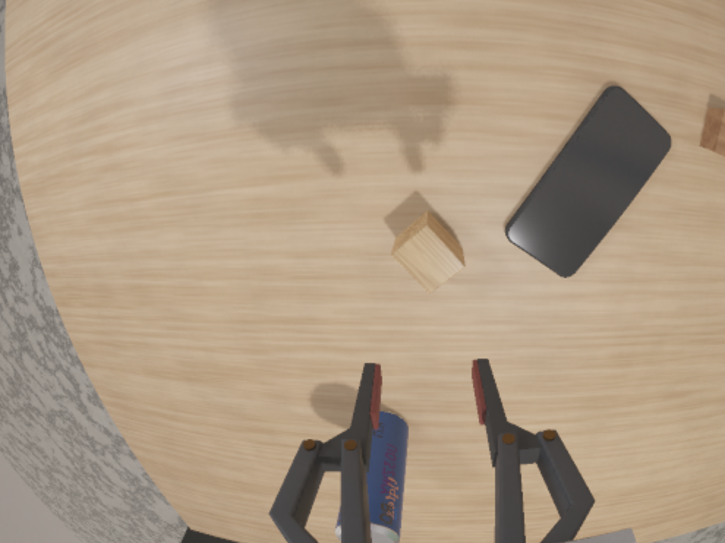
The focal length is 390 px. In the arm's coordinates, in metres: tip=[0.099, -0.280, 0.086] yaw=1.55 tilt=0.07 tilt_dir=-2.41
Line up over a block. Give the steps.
Block: at (428, 252)
Going straight down, the gripper lands at: (430, 270)
Error right in the image: about 0.000 m
Error up in the image: about 0.013 m
Image right, in the arm's axes = (cos(yaw), sin(yaw)) = (cos(1.55), sin(1.55)) = (0.021, 1.000)
Image up, in the arm's axes = (-sin(yaw), cos(yaw)) = (-1.000, 0.021)
Move = error right * image right + error up * image up = 0.000 * (0.021, 1.000) + 0.013 * (-1.000, 0.021) = (-0.013, 0.000) m
Target = tip + move = (0.099, -0.280) + (-0.013, 0.000) = (0.086, -0.280) m
Length of the move = sqrt((-0.013)^2 + 0.000^2) = 0.013 m
Lined up already (within 0.02 m)? 0.013 < 0.02, so yes
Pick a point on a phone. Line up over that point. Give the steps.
Phone: at (589, 183)
Going straight down, the gripper lands at: (430, 270)
Error right in the image: about 0.116 m
Error up in the image: about 0.055 m
Image right, in the arm's axes = (cos(yaw), sin(yaw)) = (cos(1.55), sin(1.55)) = (0.021, 1.000)
Image up, in the arm's axes = (-sin(yaw), cos(yaw)) = (-1.000, 0.021)
Move = error right * image right + error up * image up = 0.116 * (0.021, 1.000) + 0.055 * (-1.000, 0.021) = (-0.053, 0.117) m
Target = tip + move = (0.099, -0.280) + (-0.053, 0.117) = (0.046, -0.163) m
Length of the move = sqrt((-0.053)^2 + 0.117^2) = 0.128 m
Lined up already (within 0.02 m)? 0.128 >= 0.02, so no
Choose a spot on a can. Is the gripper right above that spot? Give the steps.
Can: at (385, 482)
Going straight down, the gripper lands at: (430, 270)
Error right in the image: about -0.040 m
Error up in the image: about -0.167 m
Image right, in the arm's axes = (cos(yaw), sin(yaw)) = (cos(1.55), sin(1.55)) = (0.021, 1.000)
Image up, in the arm's axes = (-sin(yaw), cos(yaw)) = (-1.000, 0.021)
Move = error right * image right + error up * image up = -0.040 * (0.021, 1.000) + (-0.167) * (-1.000, 0.021) = (0.166, -0.044) m
Target = tip + move = (0.099, -0.280) + (0.166, -0.044) = (0.265, -0.324) m
Length of the move = sqrt(0.166^2 + (-0.044)^2) = 0.172 m
Lined up (within 0.02 m)? 0.172 >= 0.02, so no
